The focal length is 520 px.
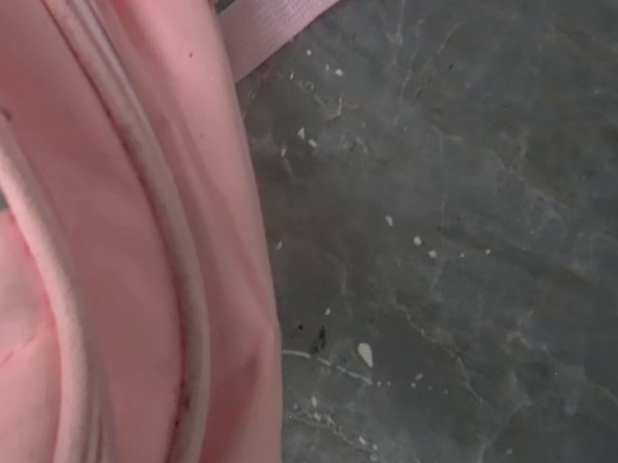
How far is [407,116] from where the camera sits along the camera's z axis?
0.241 meters

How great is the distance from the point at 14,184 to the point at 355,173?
6.95 inches

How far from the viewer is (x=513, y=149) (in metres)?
0.256

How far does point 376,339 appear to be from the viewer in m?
0.228

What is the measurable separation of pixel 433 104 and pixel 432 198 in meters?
0.036

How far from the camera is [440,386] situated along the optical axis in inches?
9.28

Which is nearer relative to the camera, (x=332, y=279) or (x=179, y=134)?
(x=179, y=134)

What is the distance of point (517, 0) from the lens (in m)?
0.263

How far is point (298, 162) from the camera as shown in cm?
22.3

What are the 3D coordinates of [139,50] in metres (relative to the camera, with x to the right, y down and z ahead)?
(-0.048, -0.049, 0.147)

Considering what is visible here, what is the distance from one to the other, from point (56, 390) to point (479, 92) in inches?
8.71

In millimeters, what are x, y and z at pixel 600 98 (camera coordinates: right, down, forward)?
(108, -49, 272)

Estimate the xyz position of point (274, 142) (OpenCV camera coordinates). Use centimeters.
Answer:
(-1.5, -3.3, 22.0)

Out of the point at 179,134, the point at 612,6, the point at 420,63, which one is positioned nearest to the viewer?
the point at 179,134

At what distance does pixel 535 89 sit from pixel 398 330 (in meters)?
0.108

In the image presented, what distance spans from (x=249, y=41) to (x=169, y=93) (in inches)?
2.98

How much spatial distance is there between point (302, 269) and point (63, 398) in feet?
0.505

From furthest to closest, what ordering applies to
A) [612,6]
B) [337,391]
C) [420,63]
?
[612,6] > [420,63] > [337,391]

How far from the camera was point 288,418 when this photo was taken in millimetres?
212

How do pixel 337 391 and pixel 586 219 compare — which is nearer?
pixel 337 391

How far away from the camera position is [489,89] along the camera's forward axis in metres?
0.255

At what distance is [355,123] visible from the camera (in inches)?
9.17

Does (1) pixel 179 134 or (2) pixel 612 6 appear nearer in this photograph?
(1) pixel 179 134
